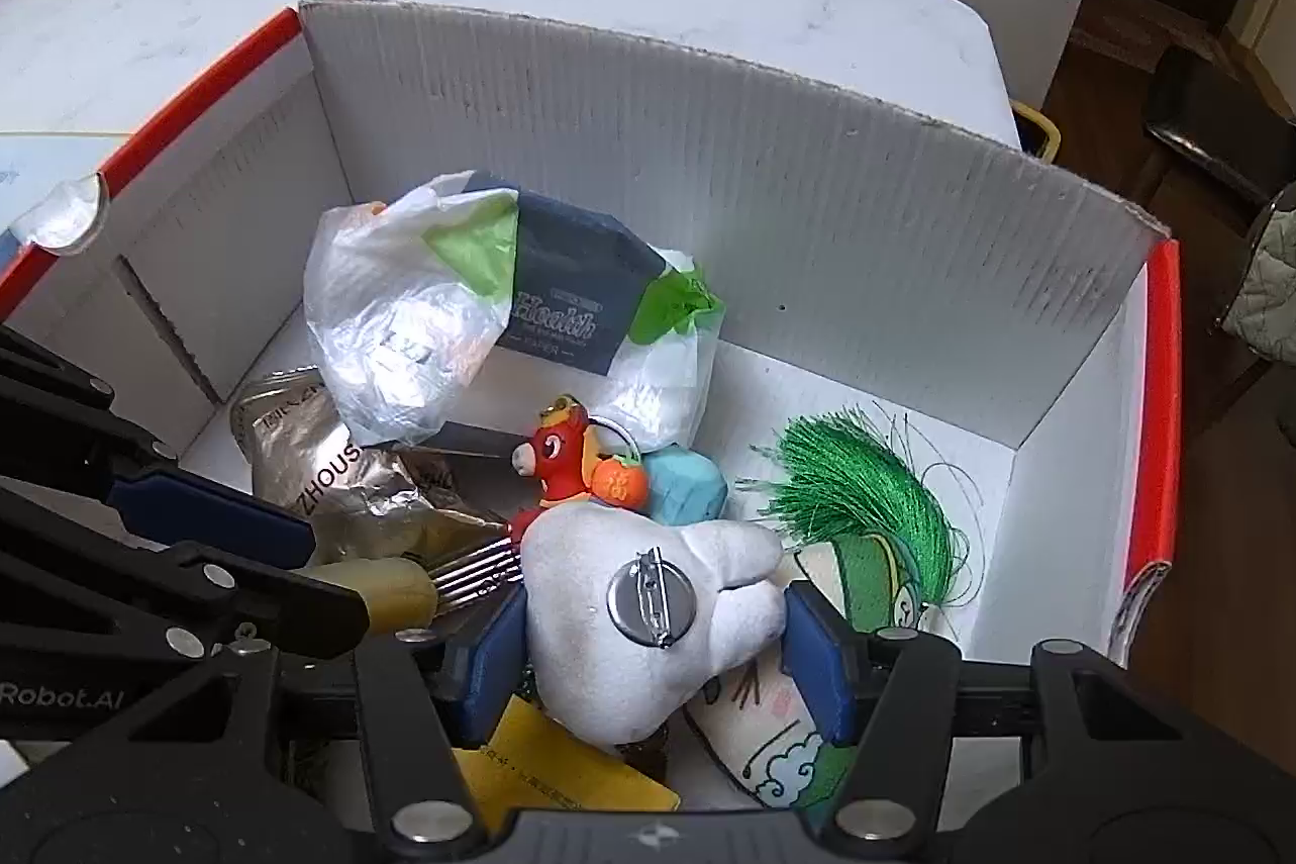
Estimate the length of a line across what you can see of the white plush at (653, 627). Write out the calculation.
Actual span ≈ 4.0 cm
Edges: (649, 520), (658, 728)
Span in the image = √((658 - 649)² + (728 - 520)²) = 208 px
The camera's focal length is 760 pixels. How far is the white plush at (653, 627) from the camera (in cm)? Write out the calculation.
Distance from the camera = focal length × actual span / span in the image = 760 × 4.0 / 208 = 14.6 cm
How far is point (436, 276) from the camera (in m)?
0.185
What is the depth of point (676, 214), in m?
0.228
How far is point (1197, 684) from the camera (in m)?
0.888
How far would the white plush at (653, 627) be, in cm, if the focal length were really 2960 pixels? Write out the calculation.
Distance from the camera = focal length × actual span / span in the image = 2960 × 4.0 / 208 = 56.9 cm
